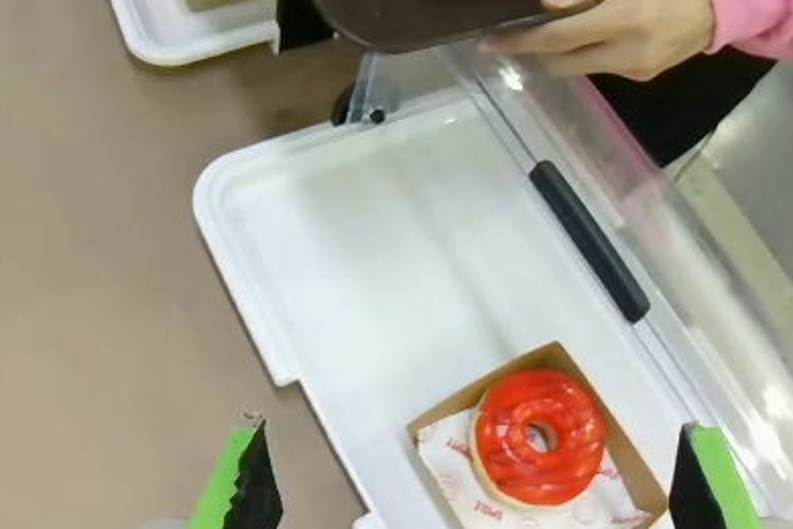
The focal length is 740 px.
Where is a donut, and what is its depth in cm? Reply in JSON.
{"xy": [523, 473], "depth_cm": 45.4}
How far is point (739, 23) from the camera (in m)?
0.413
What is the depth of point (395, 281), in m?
0.533
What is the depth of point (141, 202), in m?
0.523
